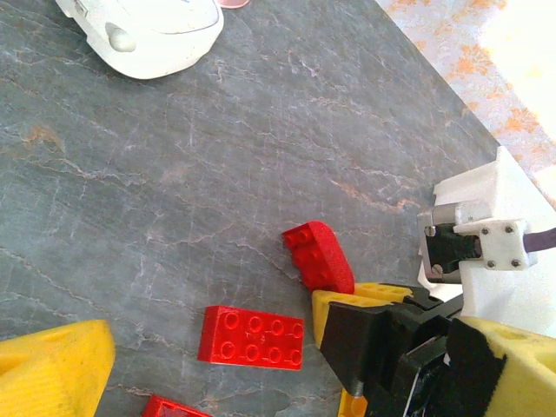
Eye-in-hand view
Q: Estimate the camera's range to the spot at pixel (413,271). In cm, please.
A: ~34.0 cm
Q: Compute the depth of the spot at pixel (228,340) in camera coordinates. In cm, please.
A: ~19.6 cm
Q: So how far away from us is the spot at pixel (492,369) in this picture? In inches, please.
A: ~2.9 in
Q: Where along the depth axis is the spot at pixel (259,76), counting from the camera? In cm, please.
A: ~29.9 cm
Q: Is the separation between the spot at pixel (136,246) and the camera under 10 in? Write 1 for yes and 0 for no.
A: 1
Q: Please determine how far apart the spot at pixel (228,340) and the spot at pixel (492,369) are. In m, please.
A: ~0.147 m
